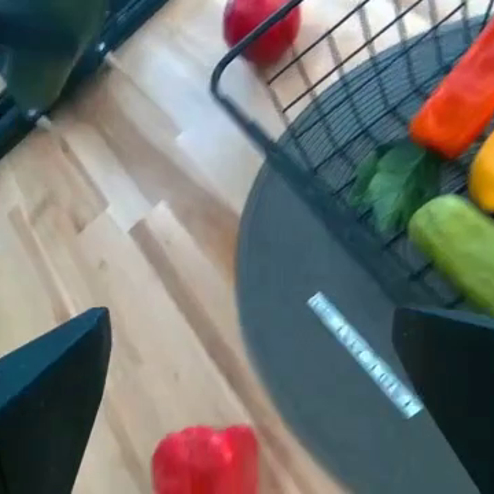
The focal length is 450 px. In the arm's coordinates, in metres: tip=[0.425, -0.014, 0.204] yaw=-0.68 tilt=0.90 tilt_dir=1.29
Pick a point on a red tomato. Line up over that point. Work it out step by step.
Red tomato: pixel (276, 41)
Where the gripper would land: (374, 406)
Error right in the image: about -0.032 m
Error up in the image: about 0.299 m
Image right, in the arm's axes = (cos(yaw), sin(yaw)) = (cos(-0.68), sin(-0.68)) = (0.778, -0.629)
Image up, in the arm's axes = (-sin(yaw), cos(yaw)) = (0.629, 0.778)
Move = error right * image right + error up * image up = -0.032 * (0.778, -0.629) + 0.299 * (0.629, 0.778) = (0.163, 0.253) m
Goal = tip + move = (0.425, -0.014) + (0.163, 0.253) = (0.588, 0.239) m
Length of the move = sqrt(0.163^2 + 0.253^2) = 0.301 m
Lined up to begin with (within 0.02 m)? 0.301 >= 0.02, so no
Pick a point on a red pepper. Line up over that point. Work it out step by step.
Red pepper: pixel (453, 117)
Where the gripper would land: (374, 406)
Error right in the image: about 0.079 m
Error up in the image: about 0.166 m
Image right, in the arm's axes = (cos(yaw), sin(yaw)) = (cos(-0.68), sin(-0.68)) = (0.778, -0.629)
Image up, in the arm's axes = (-sin(yaw), cos(yaw)) = (0.629, 0.778)
Move = error right * image right + error up * image up = 0.079 * (0.778, -0.629) + 0.166 * (0.629, 0.778) = (0.166, 0.079) m
Goal = tip + move = (0.425, -0.014) + (0.166, 0.079) = (0.591, 0.065) m
Length of the move = sqrt(0.166^2 + 0.079^2) = 0.184 m
Lined up to begin with (within 0.02 m)? 0.184 >= 0.02, so no
